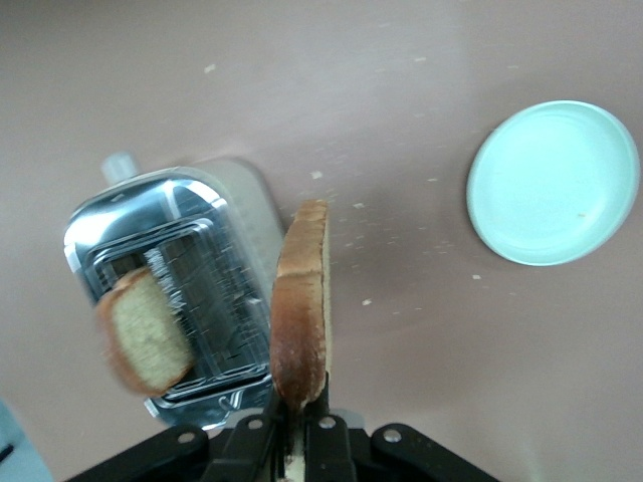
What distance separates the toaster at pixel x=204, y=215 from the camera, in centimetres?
32.0 cm
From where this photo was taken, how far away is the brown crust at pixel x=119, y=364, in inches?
12.3 in
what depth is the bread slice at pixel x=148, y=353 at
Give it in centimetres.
33.2 cm
